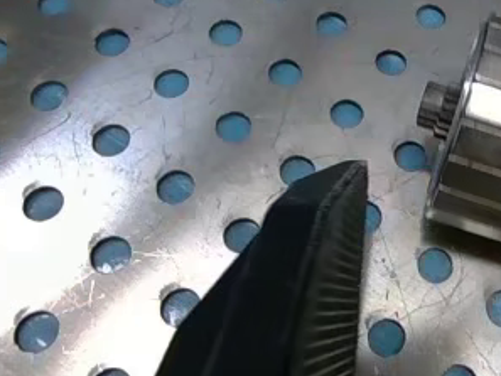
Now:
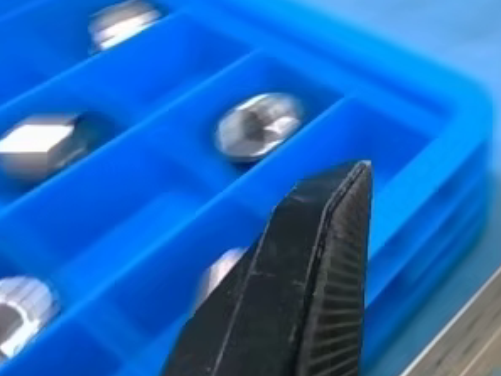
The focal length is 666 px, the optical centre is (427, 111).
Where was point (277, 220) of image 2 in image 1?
on the gripper
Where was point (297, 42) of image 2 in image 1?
out of view
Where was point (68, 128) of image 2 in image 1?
out of view
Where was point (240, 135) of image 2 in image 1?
out of view
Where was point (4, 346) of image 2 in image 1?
out of view
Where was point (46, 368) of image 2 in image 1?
out of view
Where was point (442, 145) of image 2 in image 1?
out of view
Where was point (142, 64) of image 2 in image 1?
out of view
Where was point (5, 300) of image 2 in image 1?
out of view
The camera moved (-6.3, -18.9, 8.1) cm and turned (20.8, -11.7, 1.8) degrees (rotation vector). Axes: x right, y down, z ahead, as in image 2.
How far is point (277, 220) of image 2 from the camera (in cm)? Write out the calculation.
Same point in image 1: it moves with the camera, so can't triangulate
Depth ≈ 7.8 cm
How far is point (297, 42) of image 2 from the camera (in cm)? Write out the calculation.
Same point in image 1: out of view, so can't triangulate
Depth ≈ 25.5 cm
